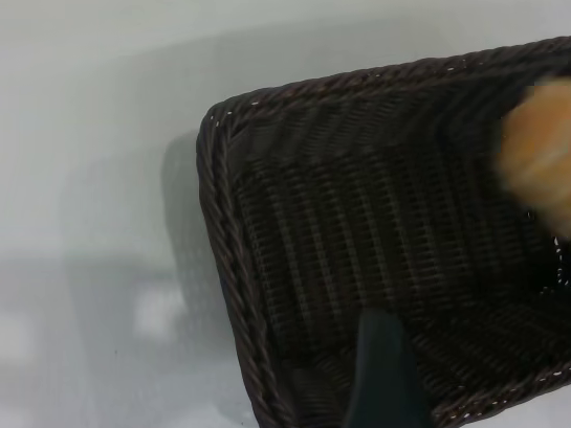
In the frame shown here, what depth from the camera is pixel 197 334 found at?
1.405ft

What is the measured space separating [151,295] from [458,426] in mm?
205

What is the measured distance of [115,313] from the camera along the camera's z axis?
41.6cm

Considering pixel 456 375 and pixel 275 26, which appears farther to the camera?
pixel 275 26

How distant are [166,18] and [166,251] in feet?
0.546

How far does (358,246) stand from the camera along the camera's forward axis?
451 mm

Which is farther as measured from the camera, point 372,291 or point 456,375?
point 372,291

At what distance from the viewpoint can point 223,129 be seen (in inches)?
13.66

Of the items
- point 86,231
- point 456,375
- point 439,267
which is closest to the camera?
point 456,375

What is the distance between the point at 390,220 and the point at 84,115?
8.81 inches

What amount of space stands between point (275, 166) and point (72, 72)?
0.492 feet

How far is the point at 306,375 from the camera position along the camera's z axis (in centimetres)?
40.3

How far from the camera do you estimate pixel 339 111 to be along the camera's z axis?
1.262ft

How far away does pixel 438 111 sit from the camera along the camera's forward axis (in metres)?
0.438

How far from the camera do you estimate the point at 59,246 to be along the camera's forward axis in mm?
412

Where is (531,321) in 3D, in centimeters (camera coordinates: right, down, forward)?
(16.5, 7.3, 43.9)

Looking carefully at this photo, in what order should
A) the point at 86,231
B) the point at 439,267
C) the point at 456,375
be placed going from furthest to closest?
the point at 439,267, the point at 86,231, the point at 456,375

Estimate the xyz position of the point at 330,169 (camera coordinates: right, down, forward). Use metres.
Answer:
(0.032, -0.032, 0.456)

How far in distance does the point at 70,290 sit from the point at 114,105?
128 mm

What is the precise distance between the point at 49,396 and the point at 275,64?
27.3 centimetres

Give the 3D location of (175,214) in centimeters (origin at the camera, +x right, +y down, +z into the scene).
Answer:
(-7.5, 0.0, 43.6)

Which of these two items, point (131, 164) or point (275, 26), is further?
point (275, 26)

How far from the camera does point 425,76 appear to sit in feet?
1.258
